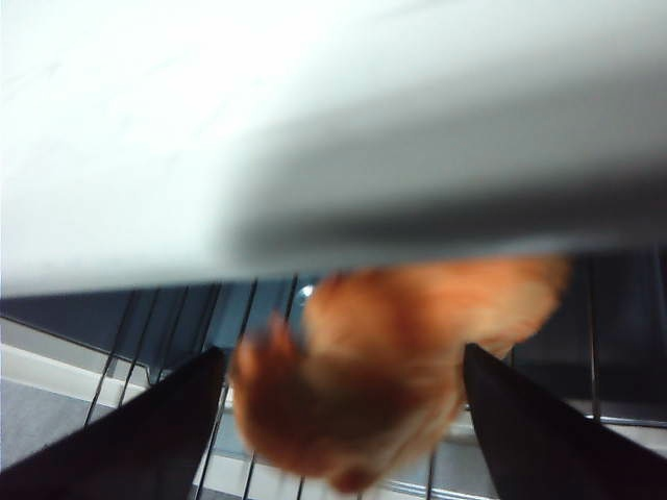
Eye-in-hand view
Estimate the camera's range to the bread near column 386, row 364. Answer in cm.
11.5
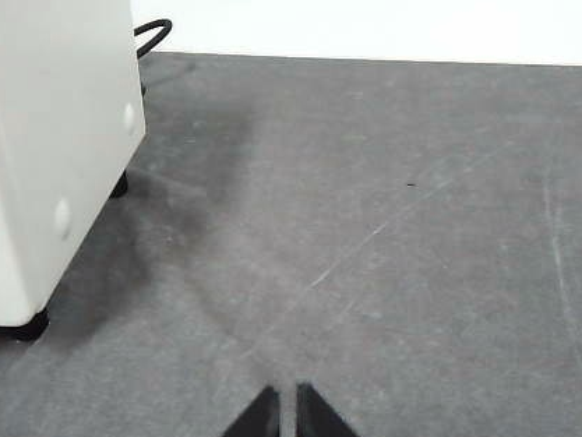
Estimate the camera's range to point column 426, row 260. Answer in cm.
36.4
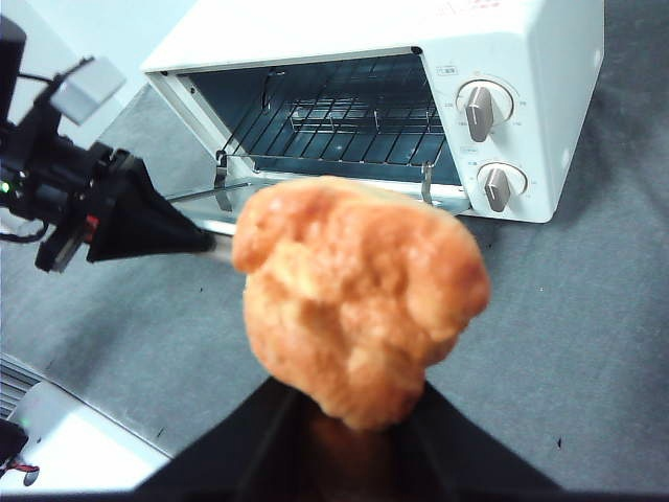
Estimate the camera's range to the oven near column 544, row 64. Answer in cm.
28.4
